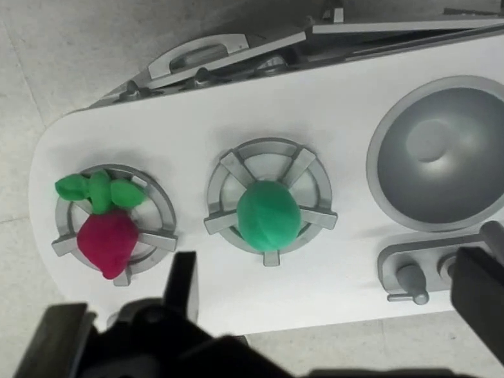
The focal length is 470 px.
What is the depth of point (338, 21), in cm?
53.4
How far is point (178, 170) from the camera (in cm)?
49.0
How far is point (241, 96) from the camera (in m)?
0.454
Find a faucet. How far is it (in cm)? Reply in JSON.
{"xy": [430, 259], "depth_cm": 50.7}
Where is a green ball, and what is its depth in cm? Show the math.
Location: (270, 216)
Endpoints: (247, 187), (287, 246)
Span in pixels = √((287 - 247)² + (246 - 187)²) = 71 px
Physical span ≈ 7.0 cm
Distance = focal length × physical span / span in pixels = 470 × 7.0 / 71 = 46.3 cm
